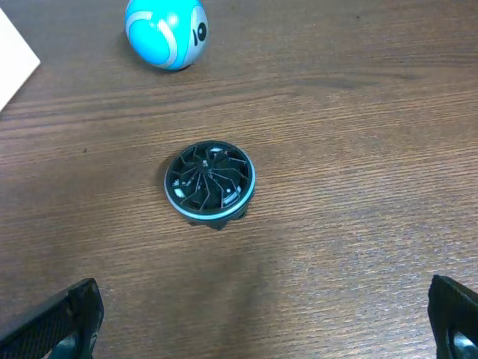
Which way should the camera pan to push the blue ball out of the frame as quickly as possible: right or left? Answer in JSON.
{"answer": "right"}

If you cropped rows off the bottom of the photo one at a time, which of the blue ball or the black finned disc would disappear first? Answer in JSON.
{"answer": "the black finned disc"}

